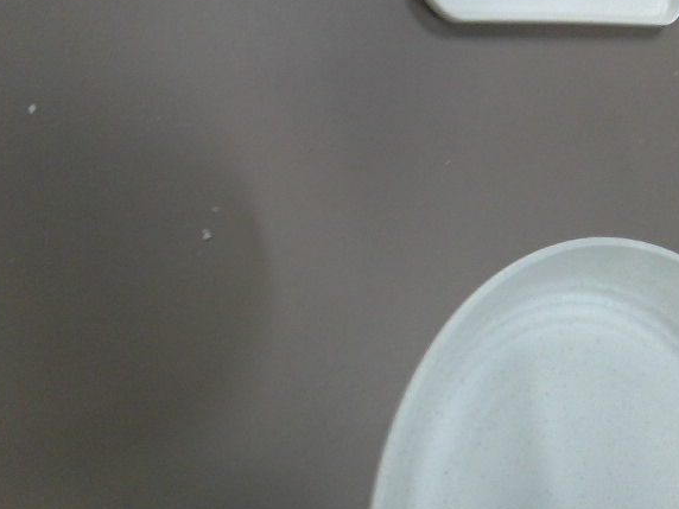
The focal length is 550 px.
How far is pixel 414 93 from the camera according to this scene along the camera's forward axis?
1.231 feet

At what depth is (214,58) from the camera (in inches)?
12.22

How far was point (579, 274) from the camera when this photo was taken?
0.202m

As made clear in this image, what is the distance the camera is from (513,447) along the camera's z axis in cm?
18.7

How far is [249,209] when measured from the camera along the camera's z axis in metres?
0.318

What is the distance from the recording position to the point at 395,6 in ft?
1.211

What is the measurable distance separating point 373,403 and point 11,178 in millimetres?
241

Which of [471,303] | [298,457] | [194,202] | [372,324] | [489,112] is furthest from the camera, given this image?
[489,112]

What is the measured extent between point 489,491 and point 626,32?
0.450 metres

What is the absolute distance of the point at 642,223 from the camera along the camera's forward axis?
19.23 inches

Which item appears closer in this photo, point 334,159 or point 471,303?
point 471,303

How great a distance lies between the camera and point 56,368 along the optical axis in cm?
26.9

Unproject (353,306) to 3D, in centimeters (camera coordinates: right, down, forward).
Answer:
(0.9, 3.3, 34.9)

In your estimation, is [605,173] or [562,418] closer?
[562,418]

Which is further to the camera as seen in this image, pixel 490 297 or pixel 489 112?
pixel 489 112

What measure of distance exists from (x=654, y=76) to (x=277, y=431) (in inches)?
17.71

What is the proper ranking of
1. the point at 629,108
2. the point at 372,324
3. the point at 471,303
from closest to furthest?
the point at 471,303 < the point at 372,324 < the point at 629,108

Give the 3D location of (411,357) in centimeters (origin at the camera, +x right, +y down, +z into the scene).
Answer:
(4.8, 6.9, 36.9)

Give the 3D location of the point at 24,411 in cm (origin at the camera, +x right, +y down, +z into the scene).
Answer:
(-15.2, 7.6, 26.1)

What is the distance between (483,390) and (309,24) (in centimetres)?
24.9

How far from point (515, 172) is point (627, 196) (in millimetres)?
132

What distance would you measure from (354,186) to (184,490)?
0.203 m

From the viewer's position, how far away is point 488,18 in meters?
0.403
